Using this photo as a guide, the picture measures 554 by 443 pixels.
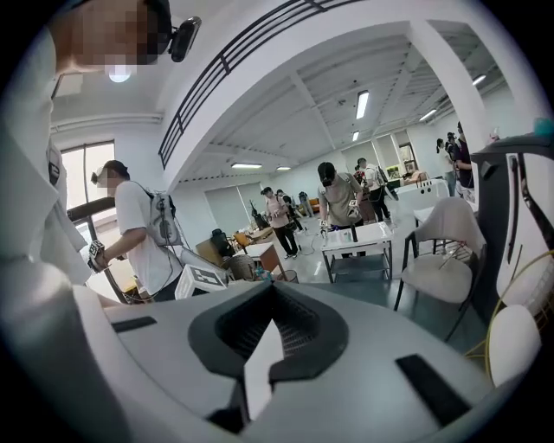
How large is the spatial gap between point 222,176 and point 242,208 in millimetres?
1466

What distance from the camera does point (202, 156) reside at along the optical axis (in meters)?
2.589

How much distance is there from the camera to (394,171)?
3928mm

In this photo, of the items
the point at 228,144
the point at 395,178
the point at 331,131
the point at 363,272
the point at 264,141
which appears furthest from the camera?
the point at 395,178

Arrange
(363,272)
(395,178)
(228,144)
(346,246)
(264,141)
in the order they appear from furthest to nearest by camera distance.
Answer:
(395,178), (264,141), (228,144), (363,272), (346,246)

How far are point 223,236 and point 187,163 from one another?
2540mm

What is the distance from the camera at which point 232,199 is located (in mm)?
4886

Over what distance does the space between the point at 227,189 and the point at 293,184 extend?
2610 millimetres

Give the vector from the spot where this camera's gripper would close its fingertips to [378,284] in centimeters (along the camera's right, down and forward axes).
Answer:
(104.8, 61.2, 92.6)

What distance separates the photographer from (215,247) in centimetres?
388.4

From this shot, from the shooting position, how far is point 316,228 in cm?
410.8

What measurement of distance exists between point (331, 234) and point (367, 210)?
2.046 meters

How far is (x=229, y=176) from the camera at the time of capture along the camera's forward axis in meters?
4.846

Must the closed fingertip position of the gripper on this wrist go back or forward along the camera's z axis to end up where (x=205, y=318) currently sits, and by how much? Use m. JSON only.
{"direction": "back", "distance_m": 0.049}

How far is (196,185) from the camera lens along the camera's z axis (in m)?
3.814

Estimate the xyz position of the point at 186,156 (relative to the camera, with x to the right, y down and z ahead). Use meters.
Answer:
(-1.570, -1.102, 1.943)

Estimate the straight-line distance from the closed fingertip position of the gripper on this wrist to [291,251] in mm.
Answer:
2892

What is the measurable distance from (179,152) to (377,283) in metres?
3.694

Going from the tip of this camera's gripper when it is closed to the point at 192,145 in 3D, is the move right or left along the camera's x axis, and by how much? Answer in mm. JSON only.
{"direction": "left", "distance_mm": 1353}

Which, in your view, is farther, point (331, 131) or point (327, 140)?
point (327, 140)

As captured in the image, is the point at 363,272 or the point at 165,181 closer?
the point at 363,272

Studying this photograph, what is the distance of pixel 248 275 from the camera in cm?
128.7

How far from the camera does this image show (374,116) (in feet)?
9.054

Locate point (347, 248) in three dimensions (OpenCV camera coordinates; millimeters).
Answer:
(692, 293, 1143)

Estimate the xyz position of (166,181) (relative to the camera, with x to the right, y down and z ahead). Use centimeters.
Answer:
(-276.5, -94.3, 272.2)

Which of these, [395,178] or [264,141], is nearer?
[264,141]

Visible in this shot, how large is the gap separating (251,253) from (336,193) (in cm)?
143.2
